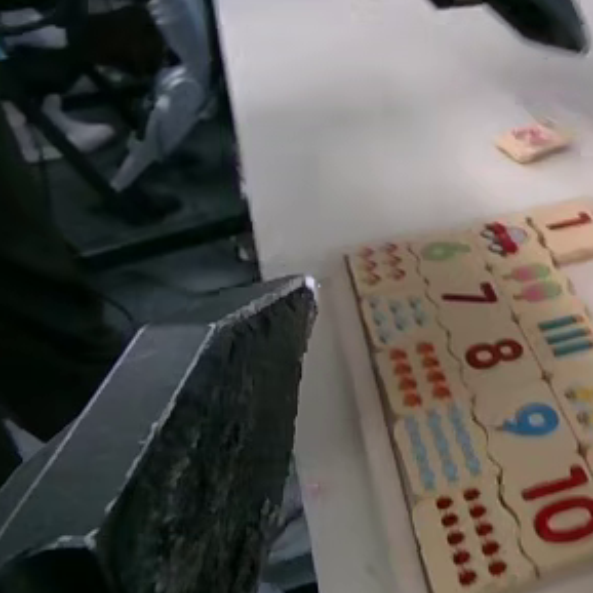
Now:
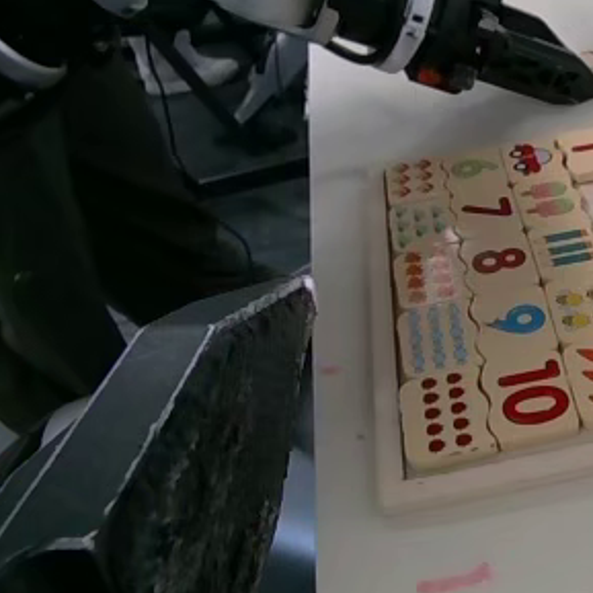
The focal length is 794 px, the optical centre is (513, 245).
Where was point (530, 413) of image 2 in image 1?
[565, 530]
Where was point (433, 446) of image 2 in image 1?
[464, 578]
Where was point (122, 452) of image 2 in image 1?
on the gripper
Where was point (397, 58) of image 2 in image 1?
moved
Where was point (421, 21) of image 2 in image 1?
moved
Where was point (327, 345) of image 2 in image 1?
[313, 462]
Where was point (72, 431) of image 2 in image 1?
on the gripper
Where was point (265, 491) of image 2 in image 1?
on the gripper
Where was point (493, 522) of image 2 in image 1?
out of view
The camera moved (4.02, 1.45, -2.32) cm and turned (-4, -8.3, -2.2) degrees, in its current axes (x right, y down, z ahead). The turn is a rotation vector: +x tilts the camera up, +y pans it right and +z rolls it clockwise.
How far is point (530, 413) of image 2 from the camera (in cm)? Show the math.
Same point in image 1: (565, 530)
Lens distortion: small
Corrected for the turn = (565, 530) rotated by (4, 8.3, 2.2) degrees = (670, 478)
Shift in x = 670 - 530 = 140 px
Pixels from centre = 670 - 513 = 157 px
Depth = (focal length × move right - pixels from centre × move ahead) / shift = (794 × 4.02 - 157 × (-2.32)) / 140 = (3191.88 - (-364.24)) / 140 = 3556.12 / 140 = 25.4 cm
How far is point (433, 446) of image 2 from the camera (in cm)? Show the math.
Same point in image 1: (464, 578)
Lens distortion: small
Corrected for the turn = (464, 578) rotated by (4, 8.3, 2.2) degrees = (568, 515)
Shift in x = 568 - 433 = 135 px
Pixels from centre = 568 - 513 = 55 px
Depth = (focal length × move right - pixels from centre × move ahead) / shift = (794 × 4.02 - 55 × (-2.32)) / 135 = (3191.88 - (-127.6)) / 135 = 3319.48 / 135 = 24.6 cm
